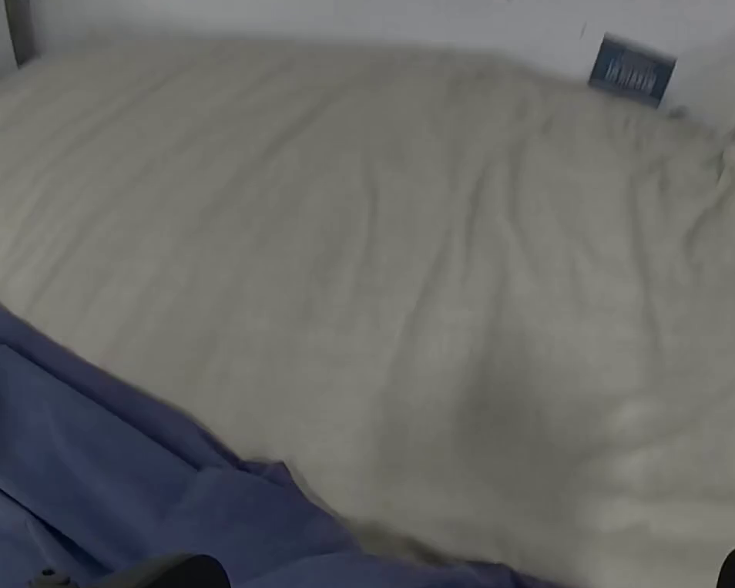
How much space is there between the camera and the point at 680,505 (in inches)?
8.75

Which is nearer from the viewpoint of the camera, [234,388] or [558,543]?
[558,543]

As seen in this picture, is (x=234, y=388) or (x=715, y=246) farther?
(x=715, y=246)

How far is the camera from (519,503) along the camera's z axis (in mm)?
243

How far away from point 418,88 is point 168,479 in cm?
57.9

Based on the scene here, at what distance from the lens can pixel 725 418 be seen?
0.255 m

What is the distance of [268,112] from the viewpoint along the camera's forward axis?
21.80 inches

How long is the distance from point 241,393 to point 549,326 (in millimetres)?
241

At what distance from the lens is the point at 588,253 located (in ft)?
1.237

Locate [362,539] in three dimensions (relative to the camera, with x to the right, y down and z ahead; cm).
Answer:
(-0.9, 14.6, 23.9)

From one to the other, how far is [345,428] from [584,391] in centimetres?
17.6

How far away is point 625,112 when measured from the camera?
602 millimetres

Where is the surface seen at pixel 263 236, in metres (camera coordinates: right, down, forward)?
(-0.096, -0.053, 0.400)

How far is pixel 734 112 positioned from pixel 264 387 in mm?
1092

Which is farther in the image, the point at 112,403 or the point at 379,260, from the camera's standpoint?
the point at 379,260

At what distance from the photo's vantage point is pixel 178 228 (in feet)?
1.355

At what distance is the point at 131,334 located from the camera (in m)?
0.339

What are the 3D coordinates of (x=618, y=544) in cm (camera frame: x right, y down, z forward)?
(15.4, 16.2, 21.6)

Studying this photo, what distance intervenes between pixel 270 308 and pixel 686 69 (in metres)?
0.972

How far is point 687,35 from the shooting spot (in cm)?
65.2

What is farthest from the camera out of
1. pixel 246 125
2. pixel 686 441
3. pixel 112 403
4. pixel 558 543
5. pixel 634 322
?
pixel 246 125

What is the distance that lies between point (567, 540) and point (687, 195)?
0.456m

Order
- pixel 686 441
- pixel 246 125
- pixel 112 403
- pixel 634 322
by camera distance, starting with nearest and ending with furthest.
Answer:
1. pixel 686 441
2. pixel 112 403
3. pixel 634 322
4. pixel 246 125
